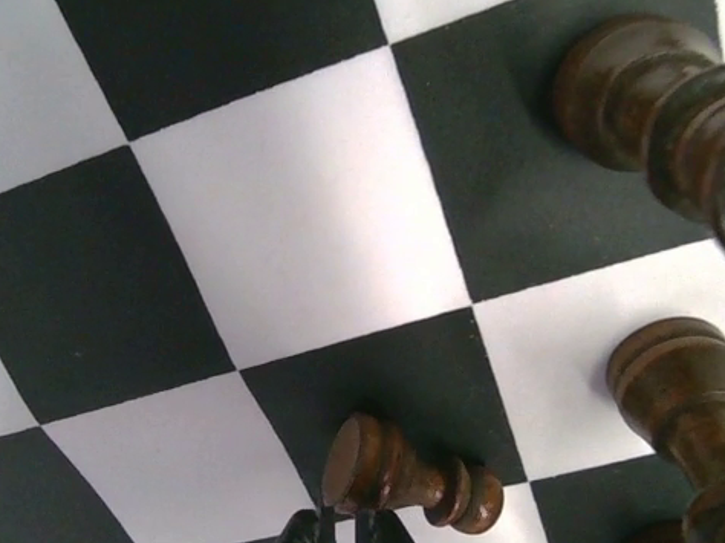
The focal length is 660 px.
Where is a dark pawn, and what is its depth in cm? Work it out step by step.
Position in the image: (413, 477)
Edge pixels: (327, 459), (502, 488)
Apparent size = √((502 - 327)² + (488 - 459)²) = 177 px
Actual size ≈ 3.0 cm
Distance = focal length × actual size / apparent size = 660 × 3.0 / 177 = 11.2 cm
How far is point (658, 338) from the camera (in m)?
0.09
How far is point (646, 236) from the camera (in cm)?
8.9
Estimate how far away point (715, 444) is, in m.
0.08
